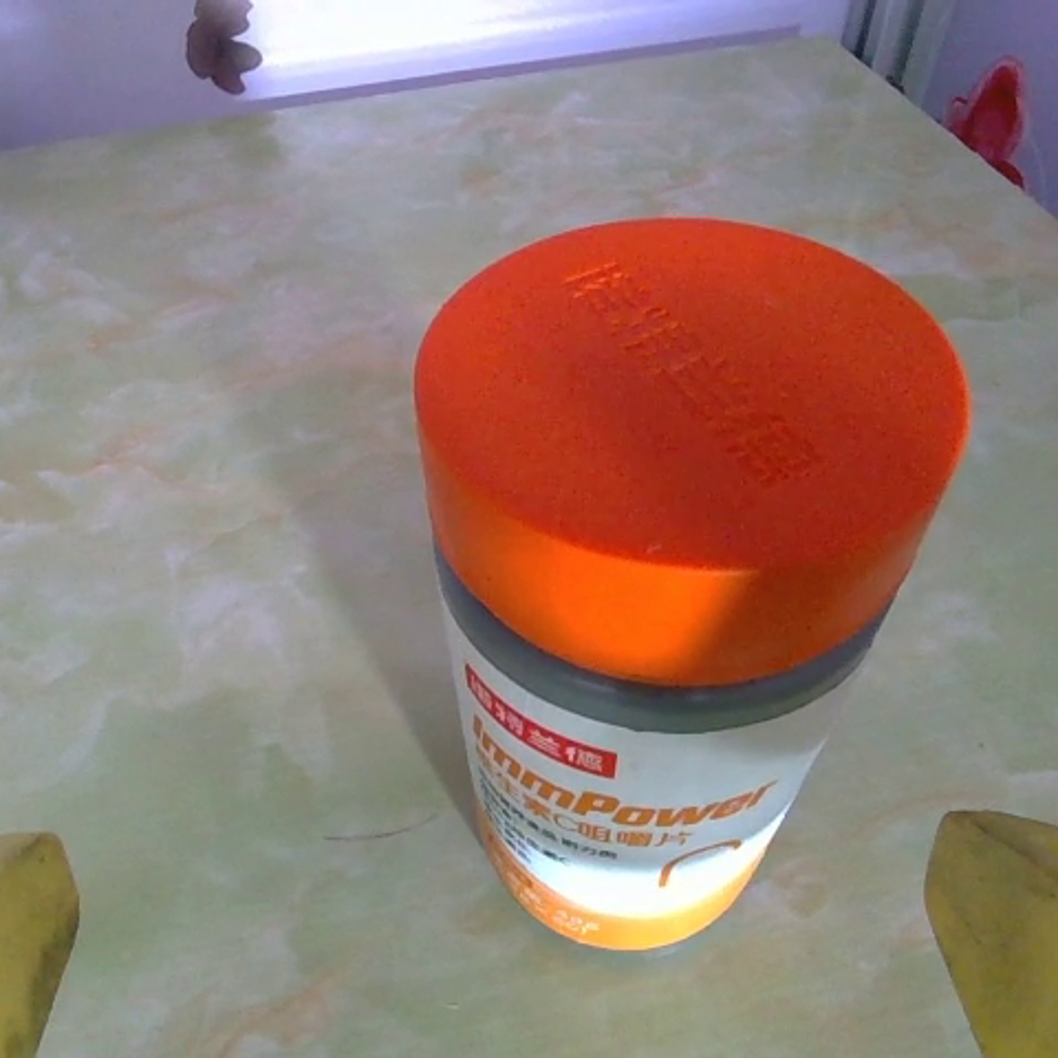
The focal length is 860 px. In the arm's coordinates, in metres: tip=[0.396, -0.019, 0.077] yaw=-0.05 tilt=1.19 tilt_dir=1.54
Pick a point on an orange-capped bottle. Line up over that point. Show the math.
Orange-capped bottle: at (686, 574)
Spot straight below the gripper: (520, 1026)
Error right in the image ≈ 0.018 m
Error up in the image ≈ 0.006 m
Image right, in the arm's axes = (cos(yaw), sin(yaw)) = (cos(-0.05), sin(-0.05)) = (0.999, -0.050)
Image up, in the arm's axes = (-sin(yaw), cos(yaw)) = (0.050, 0.999)
Move = error right * image right + error up * image up = 0.018 * (0.999, -0.050) + 0.006 * (0.050, 0.999) = (0.018, 0.005) m
Target = tip + move = (0.396, -0.019) + (0.018, 0.005) = (0.414, -0.014) m
Length of the move = sqrt(0.018^2 + 0.005^2) = 0.019 m
Lined up to begin with (within 0.02 m)? 0.019 < 0.02, so yes
